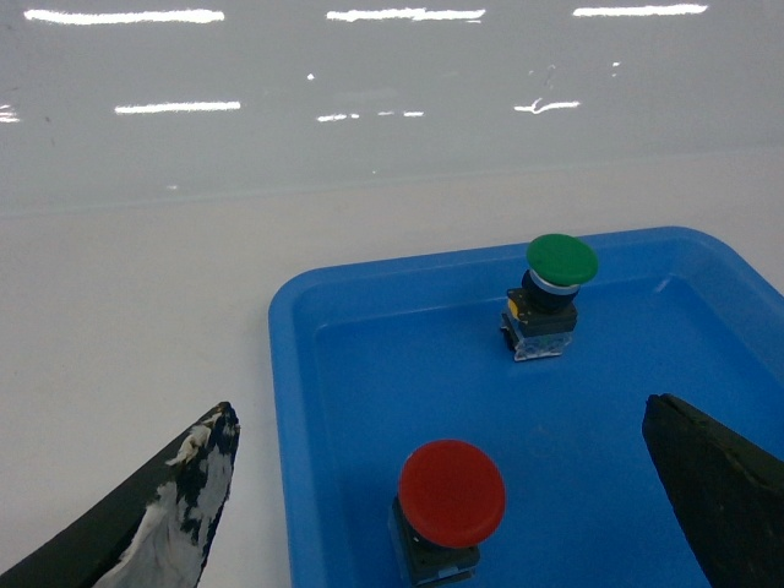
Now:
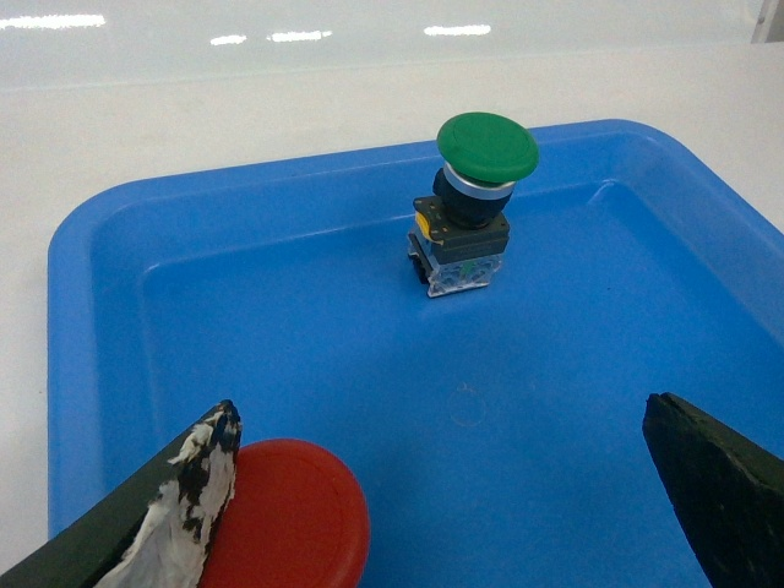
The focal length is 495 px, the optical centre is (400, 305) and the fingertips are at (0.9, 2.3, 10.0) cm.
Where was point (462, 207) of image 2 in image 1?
[542, 298]
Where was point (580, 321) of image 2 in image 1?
[635, 386]
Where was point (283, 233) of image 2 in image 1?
[410, 307]
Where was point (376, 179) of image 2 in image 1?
[479, 272]
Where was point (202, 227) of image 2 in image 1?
[355, 300]
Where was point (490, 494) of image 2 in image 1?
[555, 506]
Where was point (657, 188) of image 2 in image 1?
[709, 282]
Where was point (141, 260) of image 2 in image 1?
[315, 320]
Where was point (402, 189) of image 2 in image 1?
[497, 279]
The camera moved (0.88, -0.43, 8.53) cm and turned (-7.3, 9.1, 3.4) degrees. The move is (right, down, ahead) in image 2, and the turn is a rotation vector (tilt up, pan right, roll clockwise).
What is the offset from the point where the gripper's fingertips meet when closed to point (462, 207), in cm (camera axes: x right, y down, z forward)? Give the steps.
In image 1: (542, 298)
Lens distortion: small
Without the rotation = (542, 298) rotated by (7.3, -9.1, -3.4) degrees = (458, 230)
Parallax in y = 230 - 207 = 23 px
Pixels from centre = 230 - 305 = -75 px
Depth = (focal length × move down - pixels from centre × move ahead) / parallax = (495 × (-0.43) - (-75) × 8.53) / 23 = (-212.85 - (-639.75)) / 23 = 426.9 / 23 = 18.6 cm
Right of the camera = (x - centre x) × depth / focal length = (462 - 400) × 18.6 / 495 = 2.3 cm
Down from the camera = (y - centre y) × depth / focal length = (207 - 305) × 18.6 / 495 = -3.7 cm
From the fingertips = (right, down, depth) - fingertips = (2.3, -3.7, 18.6) - (0.9, 2.3, 10.0) = (1.4, -6.0, 8.6) cm
Between the fingers? no
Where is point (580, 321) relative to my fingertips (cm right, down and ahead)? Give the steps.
In image 1: (635, 386)
Lens distortion: small
Without the rotation = (635, 386) rotated by (7.3, -9.1, -3.4) degrees = (545, 308)
Parallax in x = 545 - 580 = -35 px
Pixels from centre = 545 - 400 = 145 px
Depth = (focal length × move right - pixels from centre × move ahead) / parallax = (495 × 0.88 - 145 × 8.53) / (-35) = (435.6 - 1236.85) / (-35) = -801.25 / (-35) = 22.9 cm
Right of the camera = (x - centre x) × depth / focal length = (580 - 400) × 22.9 / 495 = 8.3 cm
Down from the camera = (y - centre y) × depth / focal length = (321 - 305) × 22.9 / 495 = 0.7 cm
From the fingertips = (right, down, depth) - fingertips = (8.3, 0.7, 22.9) - (0.9, 2.3, 10.0) = (7.4, -1.6, 12.9) cm
Between the fingers? no
